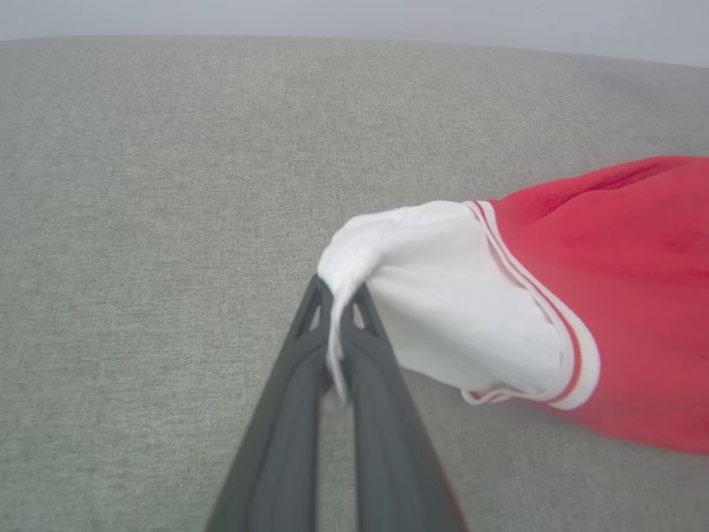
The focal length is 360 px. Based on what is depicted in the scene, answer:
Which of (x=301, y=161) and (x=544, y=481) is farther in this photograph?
(x=301, y=161)

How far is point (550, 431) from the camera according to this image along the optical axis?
0.18 metres

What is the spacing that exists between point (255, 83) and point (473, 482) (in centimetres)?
31.4

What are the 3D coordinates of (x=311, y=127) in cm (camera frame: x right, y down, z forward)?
(-3.2, -10.3, 26.6)

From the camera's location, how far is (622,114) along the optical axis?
320 mm

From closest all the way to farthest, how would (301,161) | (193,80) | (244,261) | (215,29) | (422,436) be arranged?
(422,436)
(244,261)
(301,161)
(193,80)
(215,29)

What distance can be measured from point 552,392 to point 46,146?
330mm

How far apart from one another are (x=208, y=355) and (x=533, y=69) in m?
0.39

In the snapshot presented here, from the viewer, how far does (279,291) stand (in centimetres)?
19.7

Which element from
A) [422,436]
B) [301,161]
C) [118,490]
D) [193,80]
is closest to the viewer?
[422,436]

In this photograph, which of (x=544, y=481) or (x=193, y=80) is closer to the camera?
(x=544, y=481)

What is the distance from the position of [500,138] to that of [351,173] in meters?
0.13

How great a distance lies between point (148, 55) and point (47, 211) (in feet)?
0.61

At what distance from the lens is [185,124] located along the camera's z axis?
0.848ft

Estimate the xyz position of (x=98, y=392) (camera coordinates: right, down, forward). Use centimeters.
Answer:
(-12.0, 5.9, 16.7)

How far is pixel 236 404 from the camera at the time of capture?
0.17 m

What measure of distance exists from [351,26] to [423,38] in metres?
0.11

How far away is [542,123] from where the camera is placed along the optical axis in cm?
29.7

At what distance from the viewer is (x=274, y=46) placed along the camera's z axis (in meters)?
0.33

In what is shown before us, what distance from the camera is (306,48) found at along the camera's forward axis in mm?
333

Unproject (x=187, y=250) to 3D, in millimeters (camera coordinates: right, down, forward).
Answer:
(-95, -9, 205)

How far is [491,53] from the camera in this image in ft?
1.21

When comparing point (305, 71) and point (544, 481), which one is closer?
point (544, 481)
